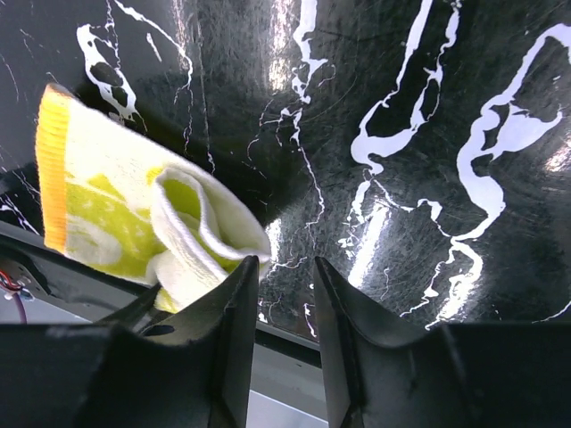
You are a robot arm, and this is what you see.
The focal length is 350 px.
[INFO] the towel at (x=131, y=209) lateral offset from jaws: Left by 9.2 cm.
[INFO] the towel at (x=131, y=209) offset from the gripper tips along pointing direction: 5.6 cm.
